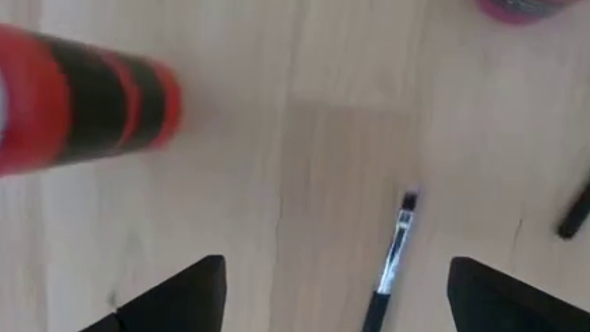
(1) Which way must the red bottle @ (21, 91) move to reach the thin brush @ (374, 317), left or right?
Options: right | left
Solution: right
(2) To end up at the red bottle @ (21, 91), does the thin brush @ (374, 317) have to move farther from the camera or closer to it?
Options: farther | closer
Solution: closer
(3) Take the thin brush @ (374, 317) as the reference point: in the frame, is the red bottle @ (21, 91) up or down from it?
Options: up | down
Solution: up
